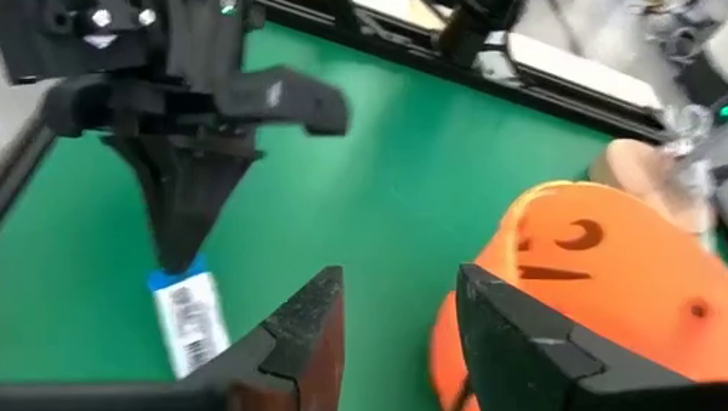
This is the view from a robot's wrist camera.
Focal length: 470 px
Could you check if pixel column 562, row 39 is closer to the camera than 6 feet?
no
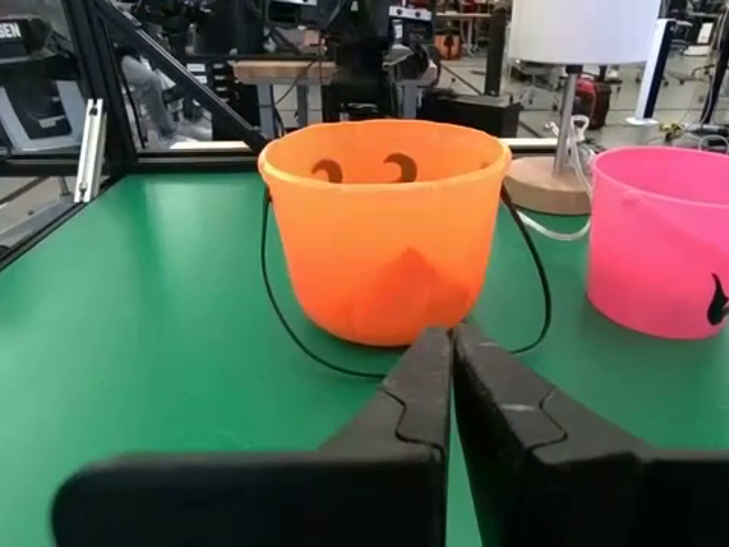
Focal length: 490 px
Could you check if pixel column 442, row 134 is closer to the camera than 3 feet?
yes
